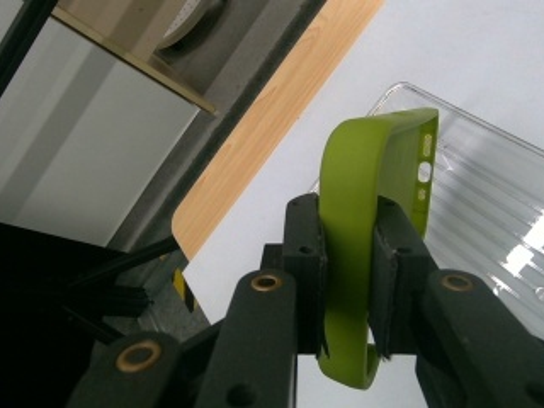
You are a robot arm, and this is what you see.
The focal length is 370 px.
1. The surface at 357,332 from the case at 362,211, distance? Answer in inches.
1.3 in
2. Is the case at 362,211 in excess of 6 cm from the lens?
Yes
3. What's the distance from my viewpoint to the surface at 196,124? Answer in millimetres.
1531 mm
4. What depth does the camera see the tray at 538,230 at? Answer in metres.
0.210 m
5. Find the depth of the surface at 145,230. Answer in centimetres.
156.7 cm
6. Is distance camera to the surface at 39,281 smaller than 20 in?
No
